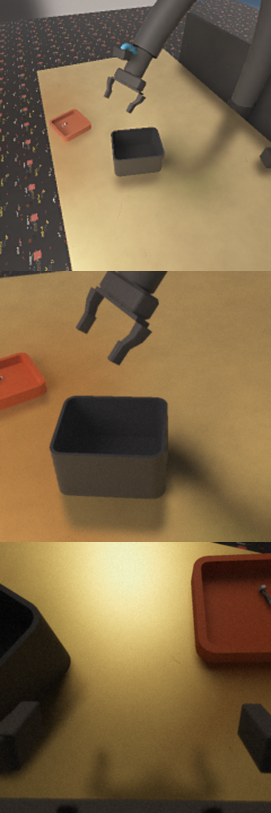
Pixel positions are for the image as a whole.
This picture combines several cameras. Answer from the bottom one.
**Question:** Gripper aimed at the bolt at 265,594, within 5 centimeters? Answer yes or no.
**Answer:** no

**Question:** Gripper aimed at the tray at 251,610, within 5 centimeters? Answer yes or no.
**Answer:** no

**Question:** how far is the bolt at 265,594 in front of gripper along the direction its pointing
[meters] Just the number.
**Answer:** 0.135

